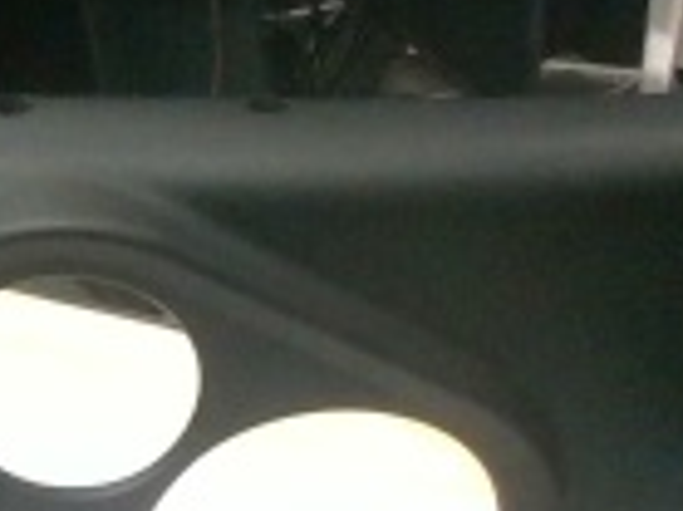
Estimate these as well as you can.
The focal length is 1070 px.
the surface at (7, 17) z-depth (millimetres): 1460
depth at the surface at (552, 135) (millimetres): 75
the surface at (395, 184) z-depth (millimetres): 72
est. distance the surface at (552, 135) to the surface at (370, 312) (millimetres): 17
the surface at (218, 218) range from camera (millimetres): 70
camera depth of the surface at (370, 312) (millimetres): 74
the surface at (660, 508) depth from viewpoint (millimetres): 86
